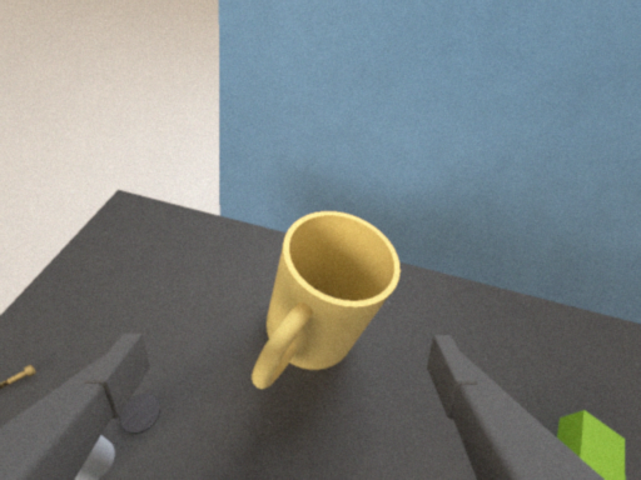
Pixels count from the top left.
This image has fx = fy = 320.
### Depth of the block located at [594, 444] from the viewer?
8.0 inches

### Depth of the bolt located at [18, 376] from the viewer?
6.8 inches

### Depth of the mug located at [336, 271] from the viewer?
9.3 inches

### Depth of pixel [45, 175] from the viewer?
54.8 inches

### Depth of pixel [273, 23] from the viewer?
16.7 inches

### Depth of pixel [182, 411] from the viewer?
7.2 inches

